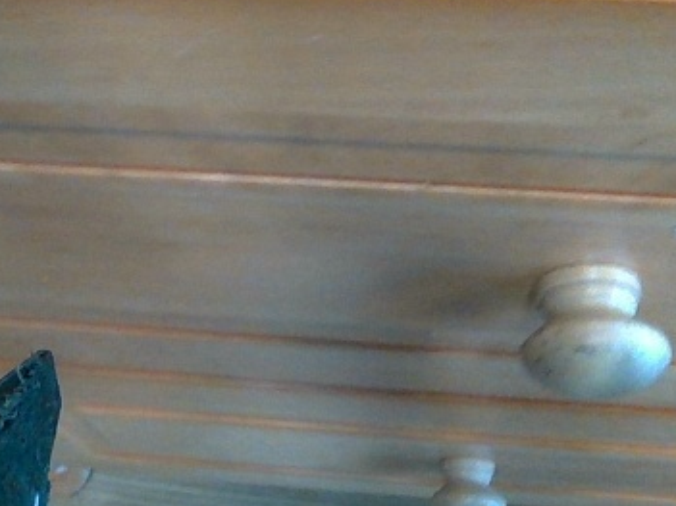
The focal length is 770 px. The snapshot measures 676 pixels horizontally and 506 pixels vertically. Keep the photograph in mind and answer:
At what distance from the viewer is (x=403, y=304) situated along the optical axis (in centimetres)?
15.3

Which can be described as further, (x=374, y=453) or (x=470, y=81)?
(x=374, y=453)

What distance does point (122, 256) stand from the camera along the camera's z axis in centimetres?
14.2

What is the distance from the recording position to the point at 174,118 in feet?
0.34

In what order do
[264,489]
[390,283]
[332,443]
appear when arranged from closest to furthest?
1. [390,283]
2. [332,443]
3. [264,489]

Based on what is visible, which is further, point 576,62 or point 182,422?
point 182,422

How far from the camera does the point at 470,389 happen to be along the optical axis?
0.651 feet

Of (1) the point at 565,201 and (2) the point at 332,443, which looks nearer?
(1) the point at 565,201

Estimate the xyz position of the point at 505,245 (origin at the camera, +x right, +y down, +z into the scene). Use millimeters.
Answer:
(28, -1, 130)

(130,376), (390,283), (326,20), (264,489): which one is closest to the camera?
(326,20)

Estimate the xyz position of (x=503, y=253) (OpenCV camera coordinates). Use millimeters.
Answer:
(28, 0, 133)

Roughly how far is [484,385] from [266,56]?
12.5 cm

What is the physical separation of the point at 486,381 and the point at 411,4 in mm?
126

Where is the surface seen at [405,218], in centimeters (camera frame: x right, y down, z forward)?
(1.1, -0.6, 12.4)

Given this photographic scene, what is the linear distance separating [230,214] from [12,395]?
4.8 centimetres

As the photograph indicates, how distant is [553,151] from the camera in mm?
106

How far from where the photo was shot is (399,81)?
9.4 centimetres

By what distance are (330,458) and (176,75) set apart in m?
0.22

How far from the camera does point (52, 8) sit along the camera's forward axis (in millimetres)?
87

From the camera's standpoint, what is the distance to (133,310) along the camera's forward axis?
0.544 ft

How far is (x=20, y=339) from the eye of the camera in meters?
0.19

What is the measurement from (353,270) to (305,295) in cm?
1.5
